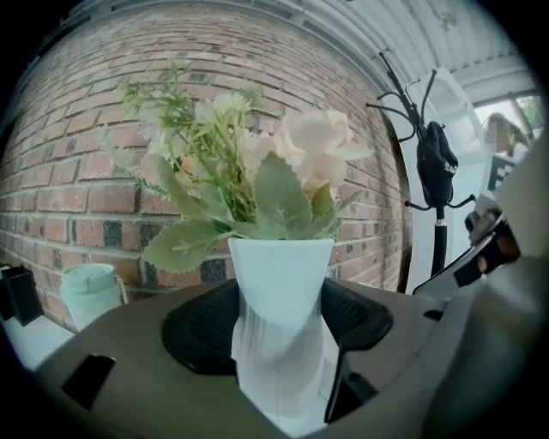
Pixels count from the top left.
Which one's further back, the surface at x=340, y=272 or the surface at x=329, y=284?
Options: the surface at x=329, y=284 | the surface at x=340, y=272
the surface at x=340, y=272
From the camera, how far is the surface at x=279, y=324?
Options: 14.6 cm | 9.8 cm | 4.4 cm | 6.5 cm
6.5 cm
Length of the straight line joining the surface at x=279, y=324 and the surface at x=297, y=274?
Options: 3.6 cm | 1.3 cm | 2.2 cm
3.6 cm
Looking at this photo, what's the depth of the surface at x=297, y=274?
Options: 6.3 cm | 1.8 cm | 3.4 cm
6.3 cm
